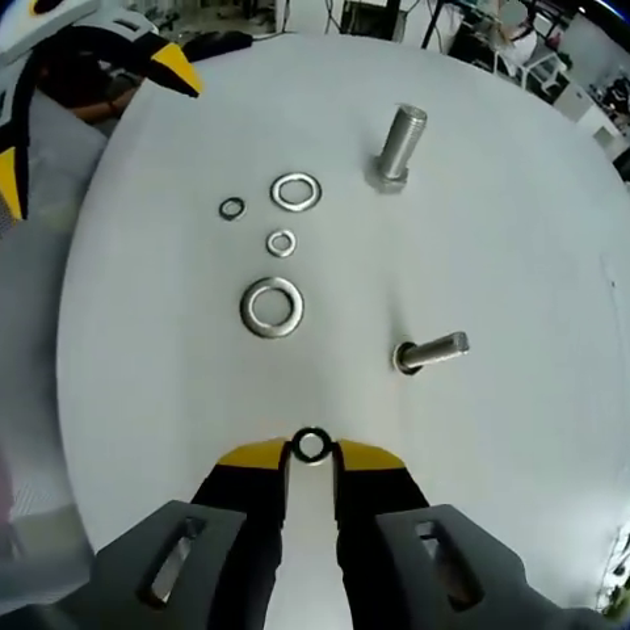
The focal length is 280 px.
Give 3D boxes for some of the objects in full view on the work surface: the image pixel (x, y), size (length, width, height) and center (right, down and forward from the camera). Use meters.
1. silver metal bolt: [408, 358], [0.017, 0.009, 0.063], [0.051, 0.019, 0.124] m

